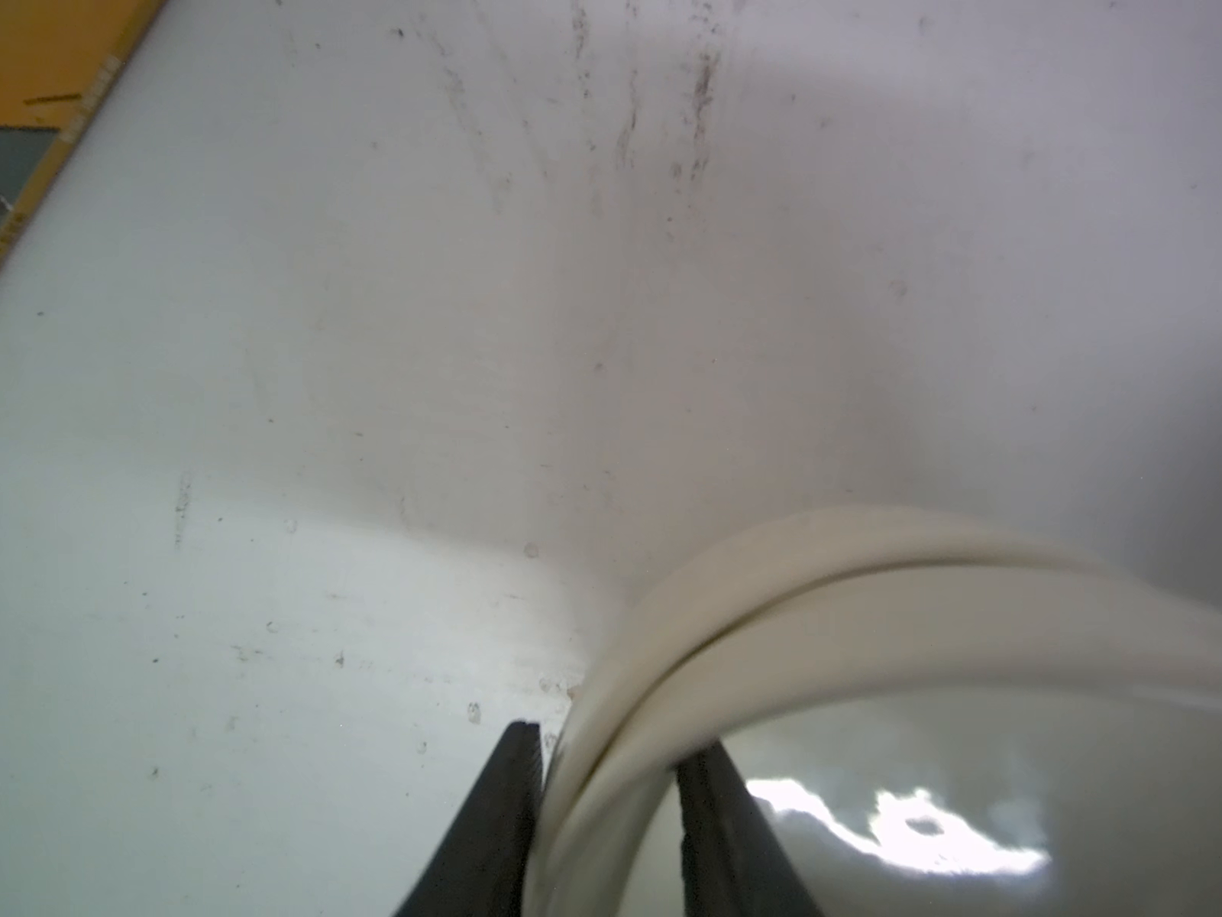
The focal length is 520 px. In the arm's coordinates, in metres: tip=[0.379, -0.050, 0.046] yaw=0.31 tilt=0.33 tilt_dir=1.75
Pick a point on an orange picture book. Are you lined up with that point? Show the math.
Orange picture book: at (1, 71)
Where the gripper would land: (605, 639)
Offset right in the image ≈ -0.127 m
Offset up in the image ≈ 0.125 m
Image right, in the arm's axes = (cos(yaw), sin(yaw)) = (cos(0.31), sin(0.31)) = (0.952, 0.305)
Image up, in the arm's axes = (-sin(yaw), cos(yaw)) = (-0.305, 0.952)
Move = offset right × image right + offset up × image up = -0.127 × (0.952, 0.305) + 0.125 × (-0.305, 0.952) = (-0.159, 0.080) m
New position = tip + move = (0.379, -0.050) + (-0.159, 0.080) = (0.220, 0.030) m
Length of the move = √((-0.159)² + 0.080²) = 0.178 m
Lined up (within 0.02 m)? 0.178 ≥ 0.02, so no
